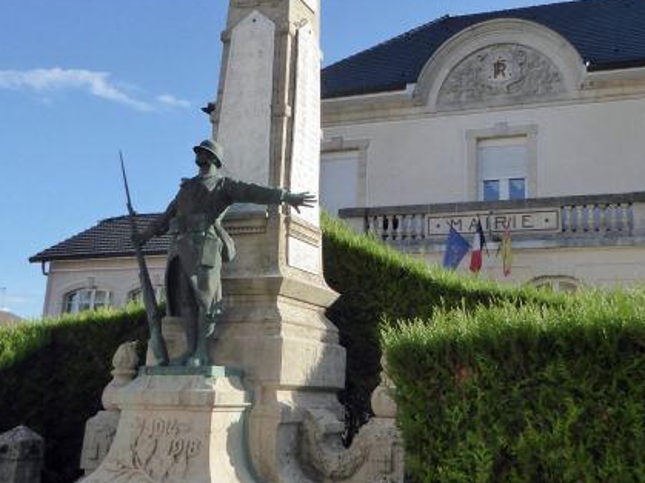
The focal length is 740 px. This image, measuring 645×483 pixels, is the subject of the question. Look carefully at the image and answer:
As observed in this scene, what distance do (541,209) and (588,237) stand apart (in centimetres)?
106

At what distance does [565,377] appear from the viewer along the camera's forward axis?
325 centimetres

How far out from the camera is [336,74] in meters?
18.9

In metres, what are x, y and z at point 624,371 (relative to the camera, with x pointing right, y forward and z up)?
(1.30, 3.12, -0.56)

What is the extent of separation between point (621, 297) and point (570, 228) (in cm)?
1009

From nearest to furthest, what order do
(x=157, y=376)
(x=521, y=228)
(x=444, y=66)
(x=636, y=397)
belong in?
(x=636, y=397)
(x=157, y=376)
(x=521, y=228)
(x=444, y=66)

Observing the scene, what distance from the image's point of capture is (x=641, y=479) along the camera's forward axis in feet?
9.83

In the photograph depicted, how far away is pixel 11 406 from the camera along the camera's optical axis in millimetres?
7537

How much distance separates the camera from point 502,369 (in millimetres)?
3483

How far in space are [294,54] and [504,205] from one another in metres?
8.28

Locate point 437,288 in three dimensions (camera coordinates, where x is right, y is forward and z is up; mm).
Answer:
(1035, 6606, -420)

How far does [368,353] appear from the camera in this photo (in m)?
6.63

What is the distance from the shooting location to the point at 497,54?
15.7 metres

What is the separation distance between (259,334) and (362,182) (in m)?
11.6

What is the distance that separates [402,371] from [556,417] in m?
0.85

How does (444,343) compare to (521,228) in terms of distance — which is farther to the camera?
(521,228)

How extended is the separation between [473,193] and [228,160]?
10.5 meters

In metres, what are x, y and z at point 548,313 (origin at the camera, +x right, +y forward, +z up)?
(1.10, 3.54, -0.35)

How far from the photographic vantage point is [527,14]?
18.7 meters

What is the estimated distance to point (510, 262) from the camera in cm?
1234

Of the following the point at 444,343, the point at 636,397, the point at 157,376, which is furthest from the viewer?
the point at 157,376

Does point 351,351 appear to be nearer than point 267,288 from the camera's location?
No

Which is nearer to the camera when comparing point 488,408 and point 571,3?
point 488,408
